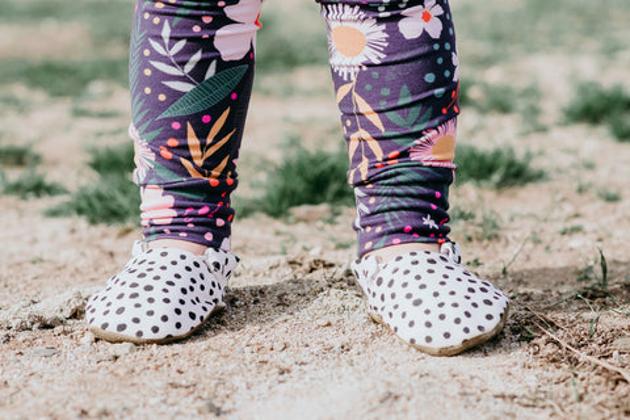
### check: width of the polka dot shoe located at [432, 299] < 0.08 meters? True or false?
True.

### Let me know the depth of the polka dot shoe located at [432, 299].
Estimated at 24.4 inches.

